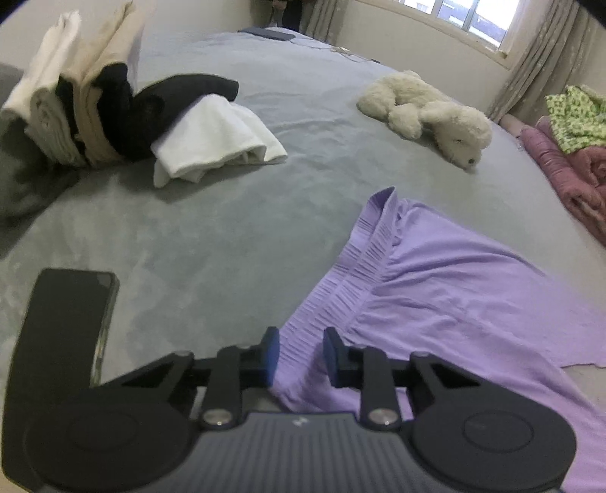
Report the point-to-point distance between the white cloth near (216, 140) and the gathered elastic waistband near (364, 258). Answer: 17cm
Give the depth of the purple garment near (436, 288) relative to the camera. Answer: 22cm
farther from camera: the black garment near (178, 95) than the point at (264, 116)? Answer: Nope
What's the distance from my viewpoint to the plush toy near (428, 114)? Answer: 42cm
How far do you reckon the grey bed near (212, 235) is from the purple garment near (436, 288)? Answer: 19cm
What's the 3D distance the black phone near (68, 322) to the black garment near (178, 95)? Answer: 20cm
What depth would a depth sensor at the camera report for the gathered elastic waistband near (364, 258)? Answer: 22cm
